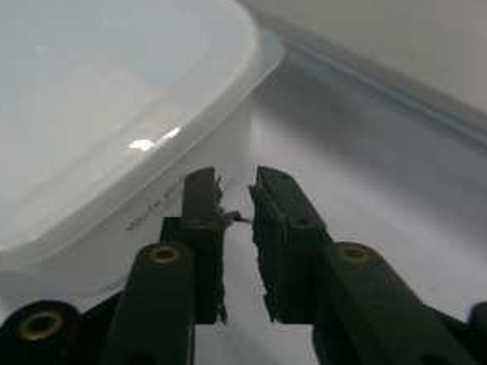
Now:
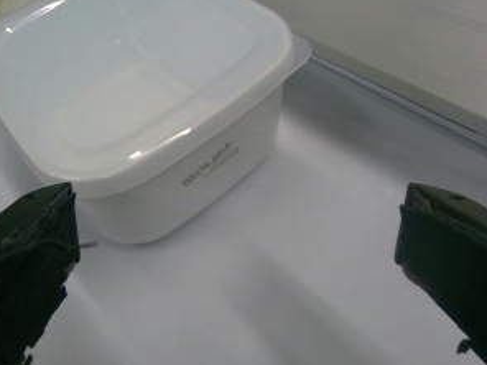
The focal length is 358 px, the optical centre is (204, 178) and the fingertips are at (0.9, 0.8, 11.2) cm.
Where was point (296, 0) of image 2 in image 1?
out of view
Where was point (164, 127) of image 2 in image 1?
[106, 158]
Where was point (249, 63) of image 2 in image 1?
[205, 71]
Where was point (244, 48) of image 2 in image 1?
[198, 49]
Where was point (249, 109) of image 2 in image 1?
[208, 136]
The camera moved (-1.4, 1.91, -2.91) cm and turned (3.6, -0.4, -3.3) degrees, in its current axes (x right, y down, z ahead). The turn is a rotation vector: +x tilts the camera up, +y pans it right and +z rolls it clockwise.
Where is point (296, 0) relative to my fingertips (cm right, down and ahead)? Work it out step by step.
Same point in image 1: out of view, so can't triangulate
Estimated depth ≈ 23.2 cm
Right of the camera ≈ 6.1 cm
Down from the camera ≈ -11.6 cm
From the fingertips = (right, down, depth) − fingertips = (6.1, -11.6, 23.2) − (0.9, 0.8, 11.2) = (5.2, -12.4, 12.0) cm
Between the fingers? no
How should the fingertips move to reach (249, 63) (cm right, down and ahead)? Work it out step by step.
Same point in image 1: (205, 71)
Lens distortion: small
With the camera's turn undone = (205, 71) rotated by (-3.6, 0.4, 3.3) degrees = (213, 95)
Parallax in x = 213 − 249 = -36 px
Pixels from centre = 213 − 204 = 9 px
Depth = (focal length × move right − pixels from centre × move ahead) / parallax = (358 × (-1.4) − 9 × (-2.91)) / (-36) = (-501.2 − (-26.19)) / (-36) = -475.01 / (-36) = 13.2 cm
Right of the camera = (x − centre x) × depth / focal length = (249 − 204) × 13.2 / 358 = 1.7 cm
Down from the camera = (y − centre y) × depth / focal length = (63 − 178) × 13.2 / 358 = -4.2 cm
From the fingertips = (right, down, depth) − fingertips = (1.7, -4.2, 13.2) − (0.9, 0.8, 11.2) = (0.8, -5.0, 2.0) cm
Between the fingers? no
